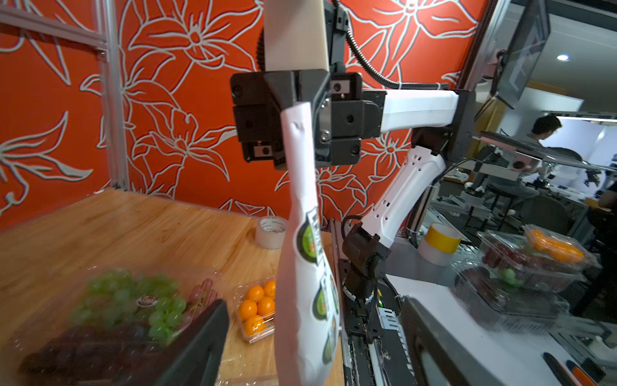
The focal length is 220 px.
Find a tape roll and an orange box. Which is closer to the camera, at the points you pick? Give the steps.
Tape roll: at (271, 232), depth ~ 56.6 cm
Orange box: at (257, 311), depth ~ 37.7 cm
Compare the depths: 37.7 < 56.6
Closer to the camera: orange box
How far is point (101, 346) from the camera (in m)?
0.250
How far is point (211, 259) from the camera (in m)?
0.494
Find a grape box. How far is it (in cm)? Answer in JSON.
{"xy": [127, 307], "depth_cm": 28.6}
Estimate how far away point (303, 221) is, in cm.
8.4
